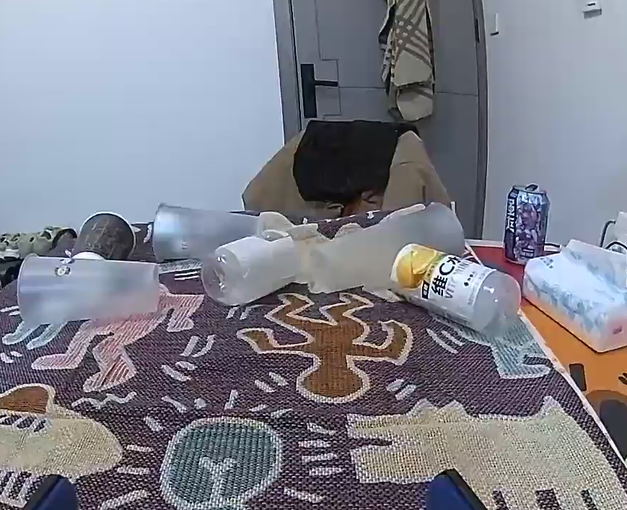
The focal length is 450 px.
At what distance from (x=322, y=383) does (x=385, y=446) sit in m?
0.086

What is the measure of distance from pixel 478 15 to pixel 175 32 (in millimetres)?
1295

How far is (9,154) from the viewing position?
5.847 ft

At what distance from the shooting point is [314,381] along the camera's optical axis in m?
0.346

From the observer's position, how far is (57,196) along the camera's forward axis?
6.157ft

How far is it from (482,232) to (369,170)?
3.664ft

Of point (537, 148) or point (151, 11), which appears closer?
point (537, 148)

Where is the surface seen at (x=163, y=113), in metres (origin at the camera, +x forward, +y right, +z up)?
(1.801, -0.625, 0.641)

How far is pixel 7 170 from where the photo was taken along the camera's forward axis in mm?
1808

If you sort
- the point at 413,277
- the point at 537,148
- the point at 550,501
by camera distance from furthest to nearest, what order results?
the point at 537,148, the point at 413,277, the point at 550,501

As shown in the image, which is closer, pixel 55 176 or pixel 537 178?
pixel 537 178

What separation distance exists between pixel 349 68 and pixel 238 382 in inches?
66.89

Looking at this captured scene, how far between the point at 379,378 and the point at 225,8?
1804mm

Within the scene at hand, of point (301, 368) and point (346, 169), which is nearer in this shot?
point (301, 368)

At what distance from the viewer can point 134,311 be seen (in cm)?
46.0

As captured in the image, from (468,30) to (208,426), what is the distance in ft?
6.455

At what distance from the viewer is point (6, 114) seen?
171.8 centimetres

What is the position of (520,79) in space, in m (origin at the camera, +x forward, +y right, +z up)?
(1.469, 0.792, 0.697)

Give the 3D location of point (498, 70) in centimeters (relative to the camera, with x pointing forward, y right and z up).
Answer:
(164.0, 78.1, 79.9)

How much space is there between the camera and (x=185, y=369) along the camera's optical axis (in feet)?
1.172

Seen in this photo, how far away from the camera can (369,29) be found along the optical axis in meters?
1.710

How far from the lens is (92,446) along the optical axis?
264 millimetres

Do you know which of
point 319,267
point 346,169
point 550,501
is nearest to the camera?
point 550,501
